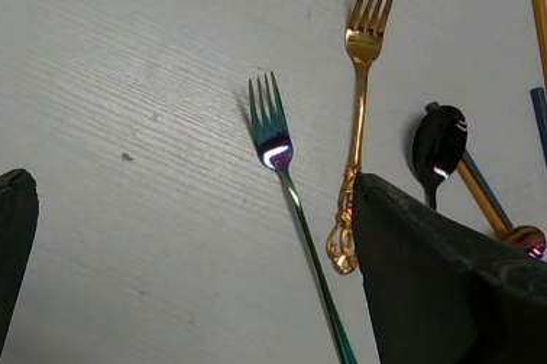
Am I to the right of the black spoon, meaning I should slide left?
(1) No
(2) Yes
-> (1)
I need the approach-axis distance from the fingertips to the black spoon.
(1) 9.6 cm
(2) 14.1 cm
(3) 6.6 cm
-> (2)
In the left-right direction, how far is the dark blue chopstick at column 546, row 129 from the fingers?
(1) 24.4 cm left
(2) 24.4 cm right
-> (2)
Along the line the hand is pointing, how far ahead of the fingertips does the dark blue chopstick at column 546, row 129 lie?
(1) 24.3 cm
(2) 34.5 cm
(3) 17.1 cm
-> (3)
